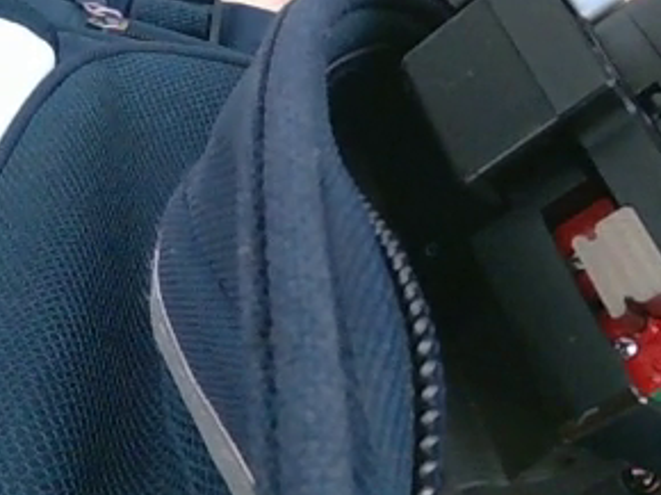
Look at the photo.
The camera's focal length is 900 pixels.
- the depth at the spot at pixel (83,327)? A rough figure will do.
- Roughly 179 millimeters from the viewpoint.
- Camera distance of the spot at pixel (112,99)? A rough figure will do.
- About 226 millimeters from the camera.
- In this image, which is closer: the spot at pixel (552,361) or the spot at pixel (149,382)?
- That's the spot at pixel (552,361).
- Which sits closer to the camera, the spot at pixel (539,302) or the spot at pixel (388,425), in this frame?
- The spot at pixel (388,425) is the nearer one.
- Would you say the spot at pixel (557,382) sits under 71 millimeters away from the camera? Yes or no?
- no
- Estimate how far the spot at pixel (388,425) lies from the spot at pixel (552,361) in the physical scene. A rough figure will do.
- Around 33 millimeters, point to point.
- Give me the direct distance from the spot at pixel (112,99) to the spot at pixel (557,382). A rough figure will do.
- About 162 millimeters, straight-line.
